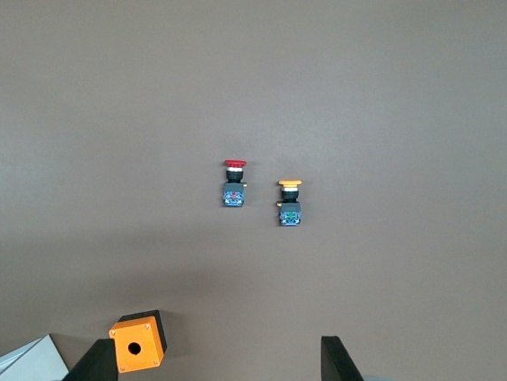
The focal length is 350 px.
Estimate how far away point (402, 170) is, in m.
0.61
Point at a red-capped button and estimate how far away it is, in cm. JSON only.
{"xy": [232, 163], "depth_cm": 57.8}
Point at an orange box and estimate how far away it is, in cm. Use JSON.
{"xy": [138, 337], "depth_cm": 58.1}
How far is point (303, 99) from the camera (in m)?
0.59
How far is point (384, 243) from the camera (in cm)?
62.2
